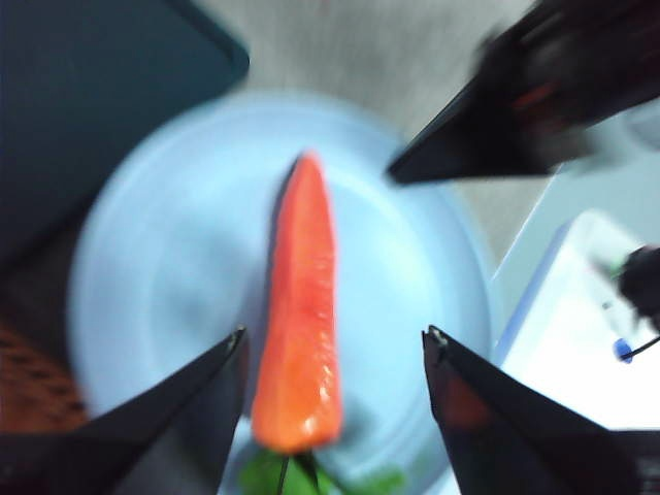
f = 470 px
Query: At which pixel can you see a plate, and how far away, in cm? Don't guess: give unknown if it isn't shown.
Result: [176, 267], 23.3 centimeters
